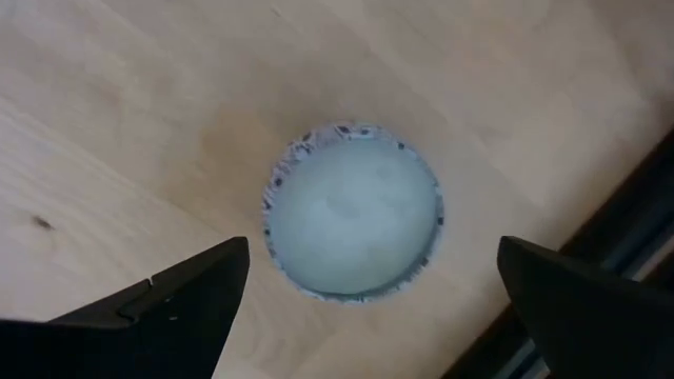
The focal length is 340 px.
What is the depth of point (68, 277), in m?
0.138
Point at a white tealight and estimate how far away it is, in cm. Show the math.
Pixel: (352, 217)
Endpoints: (269, 216), (435, 216)
Span in pixels = 435 − 269 = 166 px
True span ≈ 5.7 cm
Depth = focal length × true span ÷ span in pixels = 340 × 5.7 ÷ 166 = 11.7 cm
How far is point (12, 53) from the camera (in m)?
0.115
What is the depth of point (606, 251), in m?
0.160
